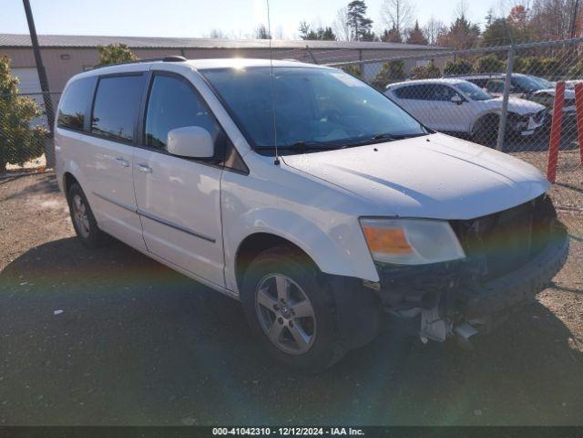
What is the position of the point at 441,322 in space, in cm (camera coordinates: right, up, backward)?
(76, -52, -241)

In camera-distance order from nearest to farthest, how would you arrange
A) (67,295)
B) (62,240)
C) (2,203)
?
(67,295) < (62,240) < (2,203)

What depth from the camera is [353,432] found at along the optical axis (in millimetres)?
2467

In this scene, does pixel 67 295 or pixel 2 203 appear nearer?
pixel 67 295

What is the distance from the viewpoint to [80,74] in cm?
517

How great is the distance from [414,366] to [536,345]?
0.85m

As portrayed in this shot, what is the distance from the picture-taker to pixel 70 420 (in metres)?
2.66

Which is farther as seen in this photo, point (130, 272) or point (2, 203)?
point (2, 203)

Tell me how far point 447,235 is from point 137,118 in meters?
2.65

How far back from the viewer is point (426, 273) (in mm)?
2346

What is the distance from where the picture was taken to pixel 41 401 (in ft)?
9.27

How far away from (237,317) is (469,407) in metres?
1.79

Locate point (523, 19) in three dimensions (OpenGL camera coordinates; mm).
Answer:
(14727, 12644, -30328)

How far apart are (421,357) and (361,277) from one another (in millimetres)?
992

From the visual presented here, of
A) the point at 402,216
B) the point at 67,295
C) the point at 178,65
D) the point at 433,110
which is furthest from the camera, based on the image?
the point at 433,110

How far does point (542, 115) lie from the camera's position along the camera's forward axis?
11836 mm

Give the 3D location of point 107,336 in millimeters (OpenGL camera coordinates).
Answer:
(-1349, -860, -3508)

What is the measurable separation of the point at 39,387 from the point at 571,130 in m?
13.3

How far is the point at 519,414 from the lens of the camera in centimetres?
251

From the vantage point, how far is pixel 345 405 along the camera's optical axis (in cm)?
266

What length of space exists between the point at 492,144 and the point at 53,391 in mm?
10832

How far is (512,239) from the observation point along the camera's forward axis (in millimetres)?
2773

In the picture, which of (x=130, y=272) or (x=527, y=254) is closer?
(x=527, y=254)
